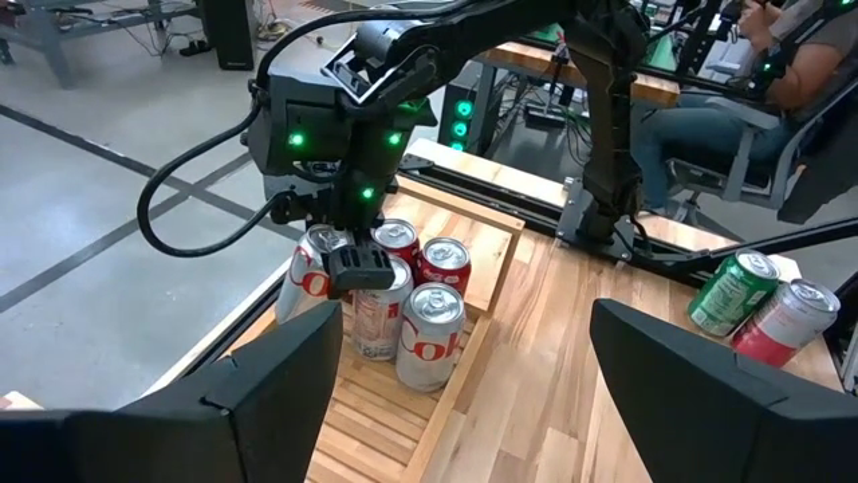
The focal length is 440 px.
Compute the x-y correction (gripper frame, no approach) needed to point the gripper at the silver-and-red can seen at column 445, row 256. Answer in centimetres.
The gripper should go 0.4 centimetres right and 12.5 centimetres down.

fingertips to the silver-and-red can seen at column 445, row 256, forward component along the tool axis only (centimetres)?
36.1 centimetres in the pointing direction.

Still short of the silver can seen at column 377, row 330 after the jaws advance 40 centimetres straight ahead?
No.

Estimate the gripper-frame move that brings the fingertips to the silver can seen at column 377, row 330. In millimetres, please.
The hand-frame displacement from the fingertips to the silver can seen at column 377, row 330 is 72 millimetres left, 202 millimetres down and 330 millimetres forward.

